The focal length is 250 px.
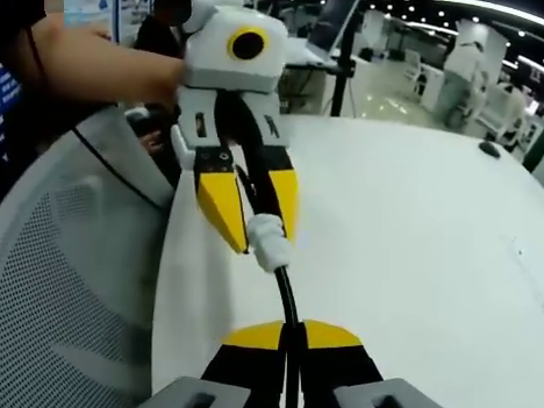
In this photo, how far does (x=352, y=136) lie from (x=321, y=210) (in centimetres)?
27.8

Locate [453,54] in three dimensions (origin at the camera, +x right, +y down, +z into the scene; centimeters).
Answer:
(249.3, -209.3, 222.9)

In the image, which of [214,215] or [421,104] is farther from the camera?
[421,104]

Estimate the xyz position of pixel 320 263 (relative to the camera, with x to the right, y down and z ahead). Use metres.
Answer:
(0.055, 0.068, 0.273)

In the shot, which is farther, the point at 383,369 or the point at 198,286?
the point at 198,286

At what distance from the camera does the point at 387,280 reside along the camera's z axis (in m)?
0.255

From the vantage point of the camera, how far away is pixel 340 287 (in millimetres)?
249

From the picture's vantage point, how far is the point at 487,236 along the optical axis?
0.310 m

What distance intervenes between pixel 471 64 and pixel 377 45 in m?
2.852

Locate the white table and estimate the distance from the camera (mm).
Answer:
[424, 241], 302 mm

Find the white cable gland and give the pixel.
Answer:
(271, 245)

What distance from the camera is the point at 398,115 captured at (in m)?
2.918

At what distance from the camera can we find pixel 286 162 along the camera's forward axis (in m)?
0.170

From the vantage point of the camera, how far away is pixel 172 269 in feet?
0.836

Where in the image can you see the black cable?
(284, 295)

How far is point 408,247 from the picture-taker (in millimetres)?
294

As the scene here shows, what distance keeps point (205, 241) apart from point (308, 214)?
0.142 meters

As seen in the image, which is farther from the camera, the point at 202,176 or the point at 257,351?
the point at 202,176

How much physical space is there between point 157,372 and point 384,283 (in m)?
0.257

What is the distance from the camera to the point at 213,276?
25.3 cm
